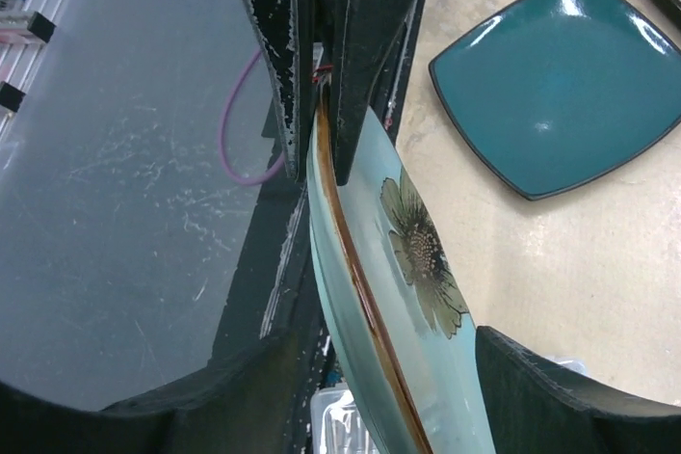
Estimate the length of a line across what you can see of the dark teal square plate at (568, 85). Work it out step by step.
Physical span ≈ 18.6 cm
Opposite edges: (475, 152), (650, 21)
Span in the image = √((650 − 475)² + (152 − 21)²) = 219 px
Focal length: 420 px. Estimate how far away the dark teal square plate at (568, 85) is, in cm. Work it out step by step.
Distance = focal length × physical span / span in the image = 420 × 18.6 / 219 = 35.7 cm
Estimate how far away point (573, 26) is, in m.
0.374
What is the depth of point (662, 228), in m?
0.329
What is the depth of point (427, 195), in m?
0.385
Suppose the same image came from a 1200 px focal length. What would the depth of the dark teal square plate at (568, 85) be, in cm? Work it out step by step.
Distance = focal length × physical span / span in the image = 1200 × 18.6 / 219 = 101.9 cm
